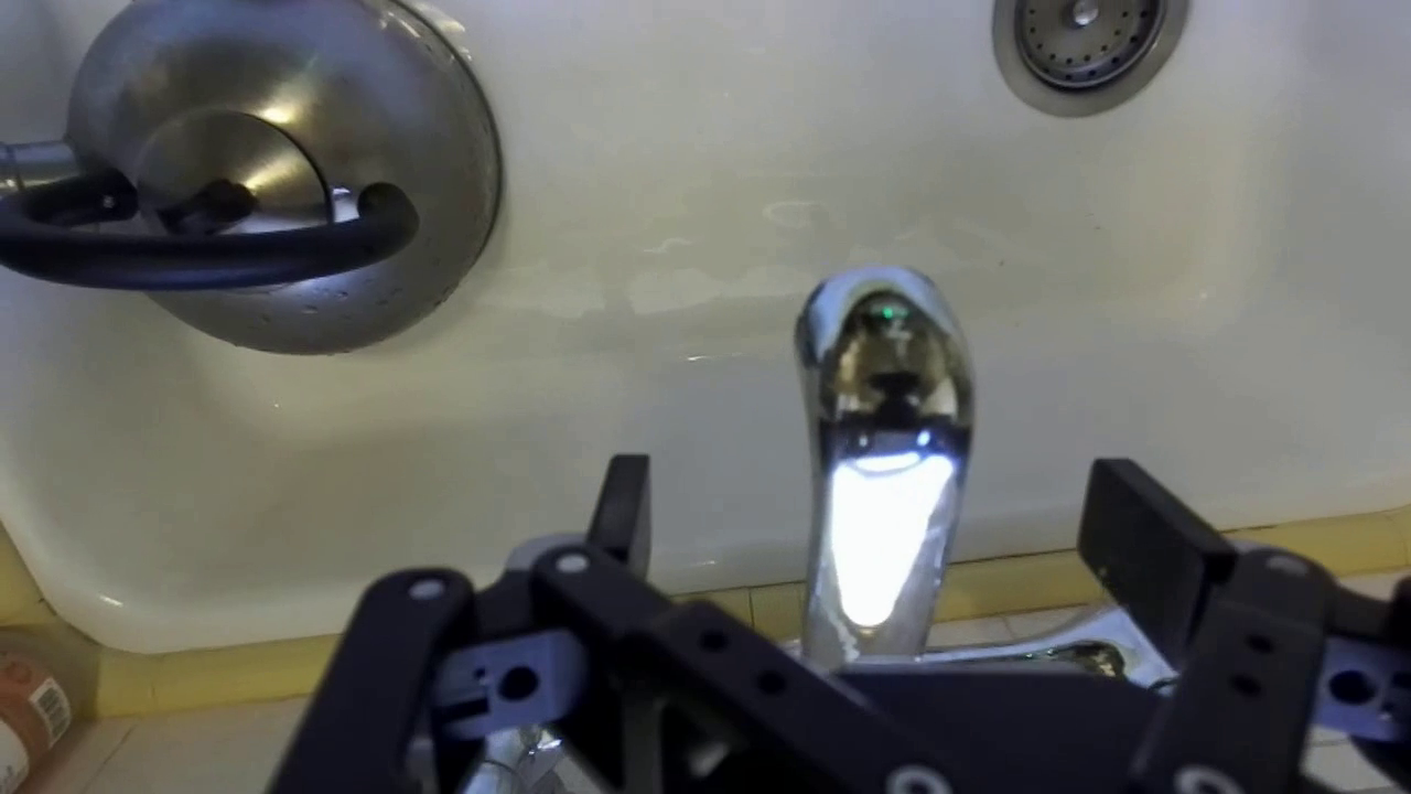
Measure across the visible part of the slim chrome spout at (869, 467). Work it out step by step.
True size ~ 2.7 cm
Endpoints: (812, 469), (966, 465)
Apparent size = sqrt((966 - 812)**2 + (469 - 465)**2) = 154 px
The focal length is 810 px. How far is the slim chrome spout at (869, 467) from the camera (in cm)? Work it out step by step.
Depth = focal length * true size / apparent size = 810 * 2.7 / 154 = 14.2 cm
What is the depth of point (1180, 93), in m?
0.473
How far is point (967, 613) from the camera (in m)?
0.401
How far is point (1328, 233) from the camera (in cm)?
44.8
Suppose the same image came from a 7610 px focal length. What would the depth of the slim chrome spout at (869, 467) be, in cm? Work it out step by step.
Depth = focal length * true size / apparent size = 7610 * 2.7 / 154 = 133.4 cm
